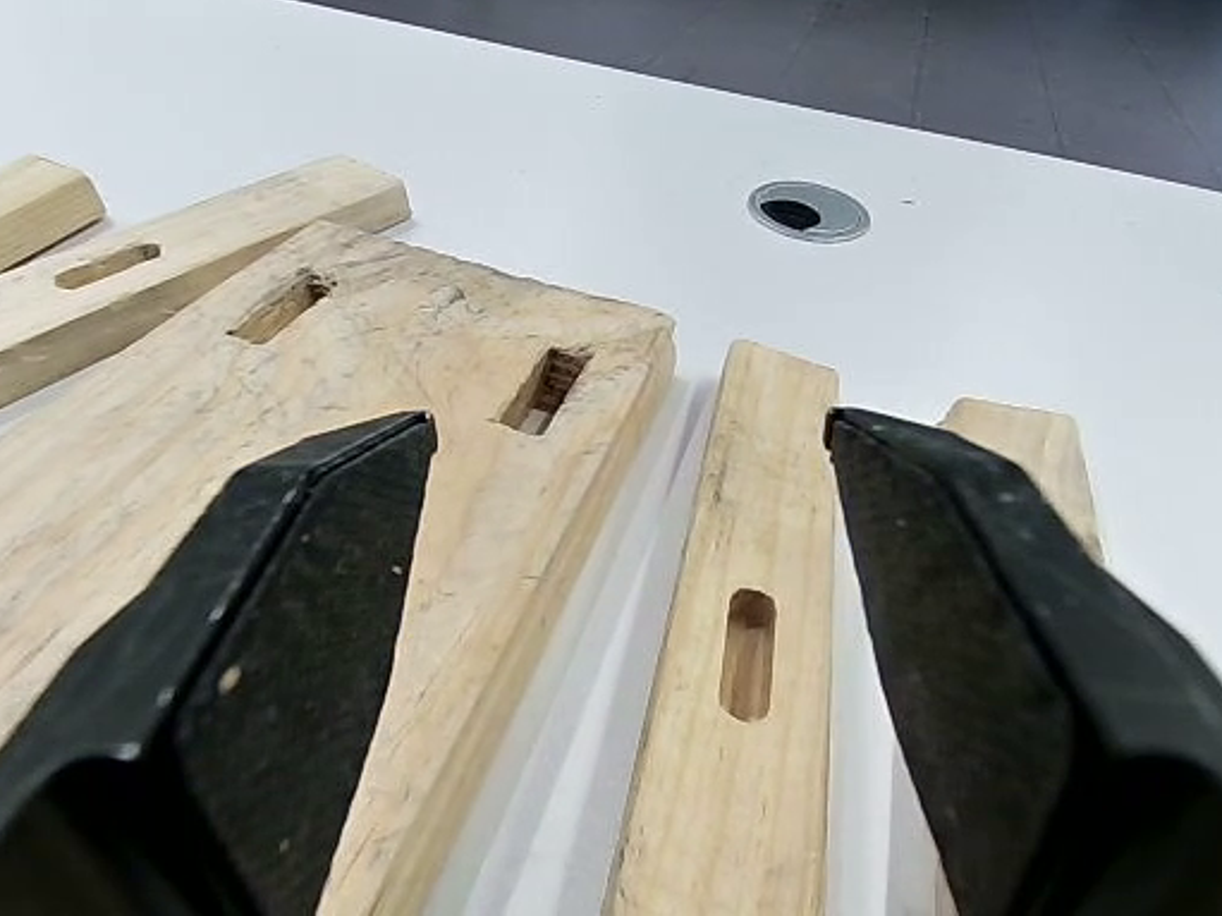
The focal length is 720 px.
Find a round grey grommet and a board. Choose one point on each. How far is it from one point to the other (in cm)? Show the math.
Round grey grommet: pixel (811, 211), depth ≈ 34.8 cm
Board: pixel (730, 778), depth ≈ 13.3 cm
Gap in the image plane ≈ 16.9 cm
Depth gap = 34.8 − 13.3 = 21.5 cm
Distance = √(gap in the image plane² + depth gap²) = √(16.9² + 21.5²) = 27.3 cm
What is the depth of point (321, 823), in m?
0.07
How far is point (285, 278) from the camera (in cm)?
23.2
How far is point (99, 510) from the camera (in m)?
0.16
